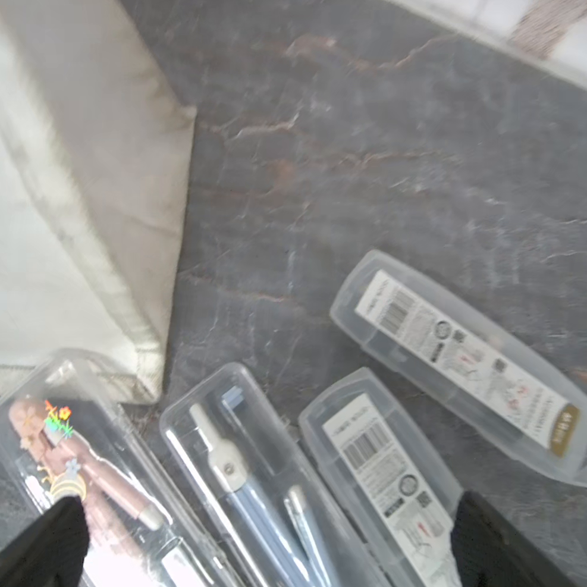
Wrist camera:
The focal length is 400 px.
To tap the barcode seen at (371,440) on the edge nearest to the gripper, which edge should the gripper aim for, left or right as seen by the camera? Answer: left
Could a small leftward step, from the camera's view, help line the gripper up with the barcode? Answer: no
